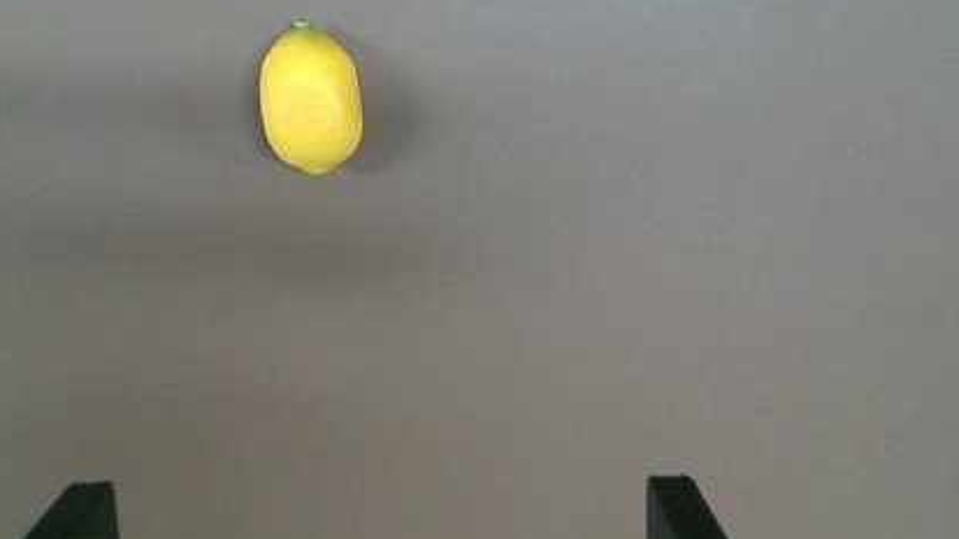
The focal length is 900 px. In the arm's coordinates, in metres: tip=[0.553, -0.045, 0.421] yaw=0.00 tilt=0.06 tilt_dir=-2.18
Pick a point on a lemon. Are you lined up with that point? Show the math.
Lemon: pixel (307, 80)
Going straight down, the gripper lands at: (446, 146)
Gap right in the image ≈ -0.080 m
Gap up in the image ≈ 0.046 m
Image right, in the arm's axes = (cos(yaw), sin(yaw)) = (cos(0.00), sin(0.00)) = (1.000, 0.000)
Image up, in the arm's axes = (-sin(yaw), cos(yaw)) = (0.000, 1.000)
Move = gap right × image right + gap up × image up = -0.080 × (1.000, 0.000) + 0.046 × (0.000, 1.000) = (-0.080, 0.046) m
Goal = tip + move = (0.553, -0.045) + (-0.080, 0.046) = (0.473, 0.001) m
Length of the move = √((-0.080)² + 0.046²) = 0.092 m
Lined up (within 0.02 m)? 0.092 ≥ 0.02, so no
